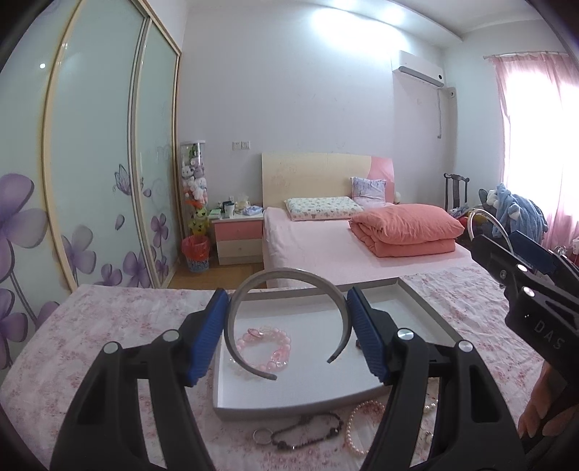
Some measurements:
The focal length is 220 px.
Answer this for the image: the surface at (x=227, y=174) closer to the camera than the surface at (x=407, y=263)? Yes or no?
No
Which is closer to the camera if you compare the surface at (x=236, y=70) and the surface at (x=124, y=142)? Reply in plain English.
Should be the surface at (x=124, y=142).
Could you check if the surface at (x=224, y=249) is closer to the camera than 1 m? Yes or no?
No
